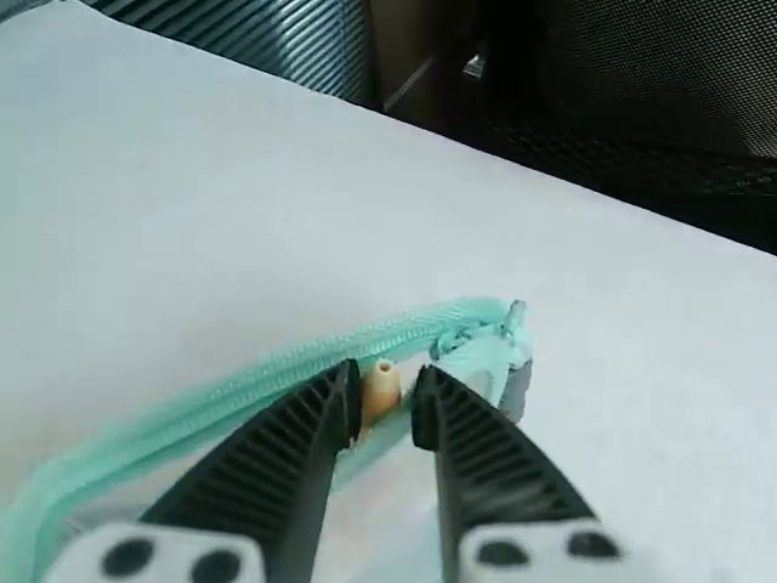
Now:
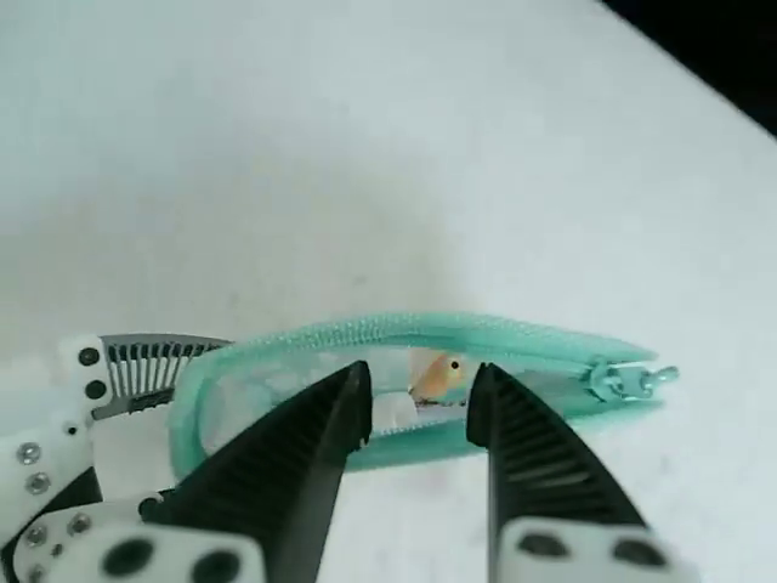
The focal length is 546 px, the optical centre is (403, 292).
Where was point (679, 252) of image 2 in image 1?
[654, 349]
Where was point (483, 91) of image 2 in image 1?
[426, 246]
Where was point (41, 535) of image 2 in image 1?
out of view
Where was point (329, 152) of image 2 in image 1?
[290, 326]
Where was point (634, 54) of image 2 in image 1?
[552, 189]
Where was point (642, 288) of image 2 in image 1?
[631, 392]
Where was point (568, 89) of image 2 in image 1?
[502, 229]
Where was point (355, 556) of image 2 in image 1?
out of view
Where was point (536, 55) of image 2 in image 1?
[465, 208]
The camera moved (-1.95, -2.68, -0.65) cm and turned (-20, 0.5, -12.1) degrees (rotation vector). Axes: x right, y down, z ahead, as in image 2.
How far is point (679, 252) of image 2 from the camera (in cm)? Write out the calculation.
Match in image 1: (654, 349)
Lens distortion: small
With the camera's turn undone = (654, 349) rotated by (20, -0.5, 12.1) degrees = (653, 209)
Shift in y = 209 - 252 = -43 px
Pixels from centre = 209 - 292 = -83 px
Depth = (focal length · move down - pixels from centre · move ahead) / shift = (546 · (-2.68) - (-83) · (-0.65)) / (-43) = (-1463.28 - 53.95) / (-43) = -1517.23 / (-43) = 35.3 cm
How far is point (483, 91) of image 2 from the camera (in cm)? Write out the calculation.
Match in image 1: (426, 246)
Lens distortion: small
With the camera's turn undone = (426, 246) rotated by (20, -0.5, 12.1) degrees = (455, 47)
Shift in y = 47 - 91 = -44 px
Pixels from centre = 47 - 292 = -245 px
Depth = (focal length · move down - pixels from centre · move ahead) / shift = (546 · (-2.68) - (-245) · (-0.65)) / (-44) = (-1463.28 - 159.25) / (-44) = -1622.53 / (-44) = 36.9 cm
